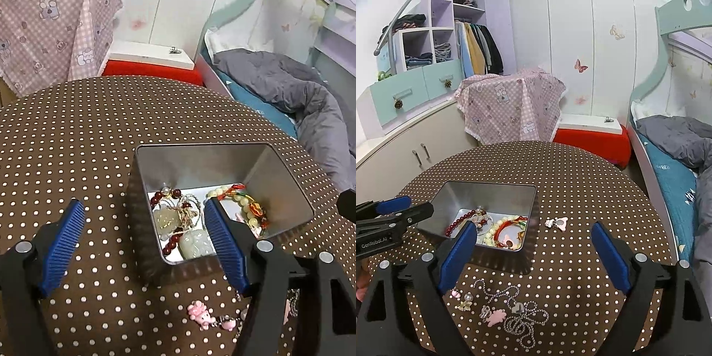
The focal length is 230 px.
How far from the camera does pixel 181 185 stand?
22.6cm

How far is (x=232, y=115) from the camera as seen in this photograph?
0.366 metres

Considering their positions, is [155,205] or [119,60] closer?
[155,205]

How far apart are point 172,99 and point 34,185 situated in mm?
247

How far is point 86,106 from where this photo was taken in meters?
0.282

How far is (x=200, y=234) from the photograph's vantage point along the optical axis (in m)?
0.205

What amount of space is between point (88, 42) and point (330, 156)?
989 mm

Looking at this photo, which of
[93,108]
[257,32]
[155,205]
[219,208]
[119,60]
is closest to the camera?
[219,208]

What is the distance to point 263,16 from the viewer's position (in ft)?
4.489

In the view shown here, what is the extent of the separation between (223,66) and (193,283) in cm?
135.4

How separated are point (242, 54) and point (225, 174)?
55.03 inches

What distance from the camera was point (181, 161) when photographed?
0.197 metres

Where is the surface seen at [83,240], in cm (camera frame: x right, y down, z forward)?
(-7.6, 5.4, 17.2)

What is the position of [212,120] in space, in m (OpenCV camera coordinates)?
(0.054, -0.087, 0.341)

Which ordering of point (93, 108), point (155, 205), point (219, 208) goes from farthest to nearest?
point (93, 108) > point (155, 205) > point (219, 208)

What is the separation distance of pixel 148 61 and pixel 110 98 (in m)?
1.122

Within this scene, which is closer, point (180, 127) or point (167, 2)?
point (180, 127)

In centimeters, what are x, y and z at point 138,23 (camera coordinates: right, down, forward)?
(-24.5, -105.8, 128.5)

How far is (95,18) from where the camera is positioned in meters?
0.794

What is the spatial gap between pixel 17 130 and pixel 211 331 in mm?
292

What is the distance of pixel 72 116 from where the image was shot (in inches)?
10.31

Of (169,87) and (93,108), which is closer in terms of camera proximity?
(93,108)

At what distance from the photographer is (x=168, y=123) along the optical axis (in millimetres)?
305
